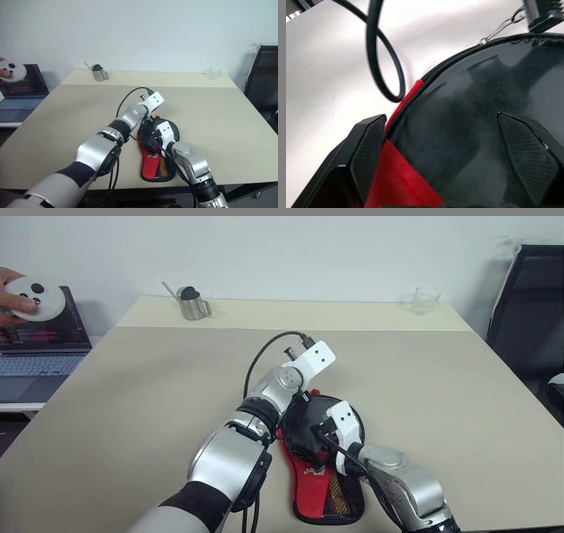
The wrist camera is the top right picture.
### distance camera the case seen at 468,143
Tell me briefly.
Close to 102mm.

### Give me the depth of the surface at 463,173. Answer in a sentence.
The surface at 463,173 sits about 94mm away.

### What is the depth value of the surface at 461,121? Answer in a sentence.
That's 112mm.

### distance camera the surface at 417,45
Tell me briefly.
Approximately 202mm.

